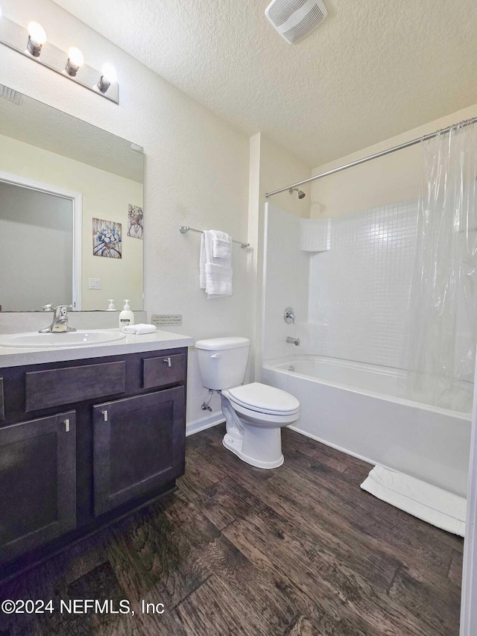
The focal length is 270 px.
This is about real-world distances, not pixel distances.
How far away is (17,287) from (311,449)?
204cm

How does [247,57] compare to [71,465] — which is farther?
[247,57]

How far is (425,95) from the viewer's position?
1.85 metres

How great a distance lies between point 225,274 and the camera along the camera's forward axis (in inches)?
81.7

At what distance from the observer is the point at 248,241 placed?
243cm

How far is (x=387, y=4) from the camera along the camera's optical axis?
51.4 inches

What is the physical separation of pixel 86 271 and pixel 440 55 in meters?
2.41

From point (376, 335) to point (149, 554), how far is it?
7.39ft

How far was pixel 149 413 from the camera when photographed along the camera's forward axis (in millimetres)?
1257

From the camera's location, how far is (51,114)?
1.37 m

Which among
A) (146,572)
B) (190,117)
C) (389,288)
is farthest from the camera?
(389,288)

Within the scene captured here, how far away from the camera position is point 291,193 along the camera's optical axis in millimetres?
2664

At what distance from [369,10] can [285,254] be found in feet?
5.19

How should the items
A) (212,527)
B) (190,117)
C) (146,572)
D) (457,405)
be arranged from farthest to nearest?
1. (190,117)
2. (457,405)
3. (212,527)
4. (146,572)

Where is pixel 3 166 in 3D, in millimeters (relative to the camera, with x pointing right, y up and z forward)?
(-1115, 717, 1259)

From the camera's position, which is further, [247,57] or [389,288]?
[389,288]

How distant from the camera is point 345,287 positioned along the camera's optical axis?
8.64 ft

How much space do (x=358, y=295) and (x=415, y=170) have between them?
3.68ft

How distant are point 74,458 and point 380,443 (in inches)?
67.3

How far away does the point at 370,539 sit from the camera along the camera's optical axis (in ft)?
3.92

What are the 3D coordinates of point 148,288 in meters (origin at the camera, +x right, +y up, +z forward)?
(-0.60, 0.20, 1.78)

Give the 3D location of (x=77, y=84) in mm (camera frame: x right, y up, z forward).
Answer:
(-871, 1265, 1440)

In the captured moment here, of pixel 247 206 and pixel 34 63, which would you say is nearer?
pixel 34 63
